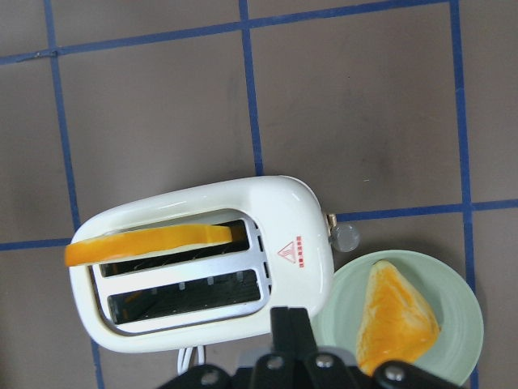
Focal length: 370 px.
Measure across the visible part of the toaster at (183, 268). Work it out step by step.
Physical size ≈ 22.2 cm
Endpoints: (72, 290), (329, 241)
Size in the image = sqrt((329 - 72)^2 + (290 - 241)^2) = 262 px
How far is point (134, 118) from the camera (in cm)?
46.7
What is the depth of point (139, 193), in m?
0.476
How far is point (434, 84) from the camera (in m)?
0.432
